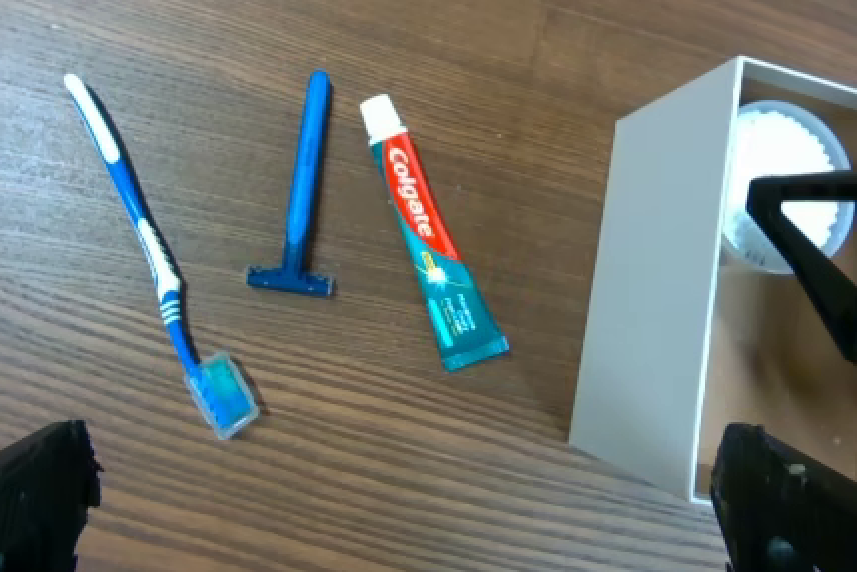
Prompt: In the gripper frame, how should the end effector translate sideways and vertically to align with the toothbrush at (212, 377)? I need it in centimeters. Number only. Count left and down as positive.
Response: [9.0, 12.6]

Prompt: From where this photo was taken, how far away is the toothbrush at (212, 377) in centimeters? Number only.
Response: 30.5

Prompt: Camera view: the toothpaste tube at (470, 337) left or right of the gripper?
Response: right

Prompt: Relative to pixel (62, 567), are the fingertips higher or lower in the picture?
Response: higher

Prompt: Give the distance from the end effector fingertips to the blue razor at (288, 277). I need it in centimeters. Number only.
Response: 23.0

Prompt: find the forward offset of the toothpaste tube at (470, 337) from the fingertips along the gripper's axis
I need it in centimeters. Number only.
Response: 20.1

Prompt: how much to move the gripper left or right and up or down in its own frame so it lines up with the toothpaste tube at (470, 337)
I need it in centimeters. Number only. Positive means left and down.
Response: [-3.3, 12.3]

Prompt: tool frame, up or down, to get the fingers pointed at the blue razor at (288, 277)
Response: down

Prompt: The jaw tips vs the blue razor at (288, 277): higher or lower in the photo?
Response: lower

